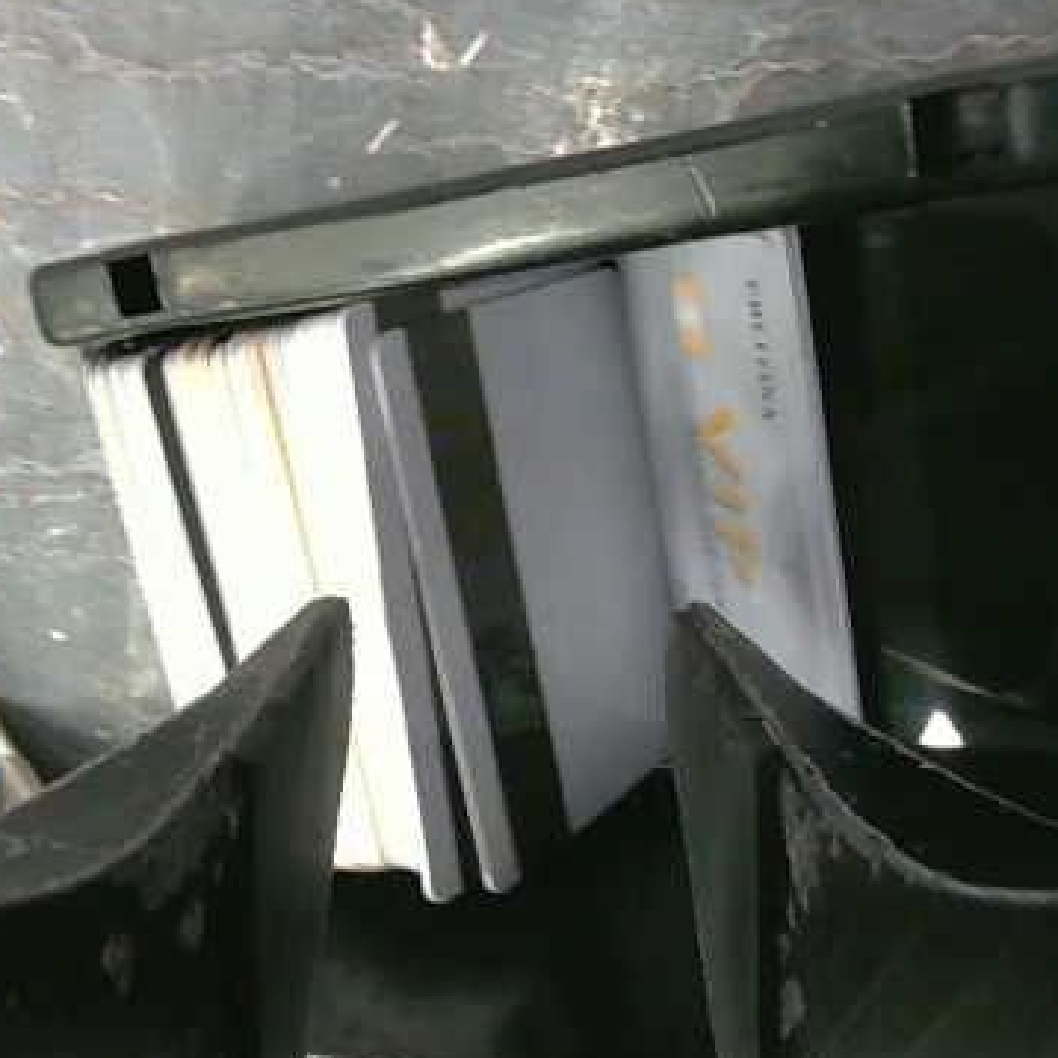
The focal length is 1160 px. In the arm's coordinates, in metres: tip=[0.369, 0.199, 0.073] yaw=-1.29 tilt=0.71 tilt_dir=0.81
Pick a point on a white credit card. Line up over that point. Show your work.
White credit card: at (719, 305)
Where the gripper would land: (537, 595)
Offset right in the image ~ 0.019 m
Offset up in the image ~ 0.038 m
Image right, in the arm's axes = (cos(yaw), sin(yaw)) = (cos(-1.29), sin(-1.29)) = (0.277, -0.961)
Image up, in the arm's axes = (-sin(yaw), cos(yaw)) = (0.961, 0.277)
Move = offset right * image right + offset up * image up = 0.019 * (0.277, -0.961) + 0.038 * (0.961, 0.277) = (0.042, -0.008) m
Goal = tip + move = (0.369, 0.199) + (0.042, -0.008) = (0.411, 0.191) m
Length of the move = sqrt(0.042**2 + (-0.008)**2) = 0.043 m
Lined up before moving (within 0.02 m)? 0.043 >= 0.02, so no
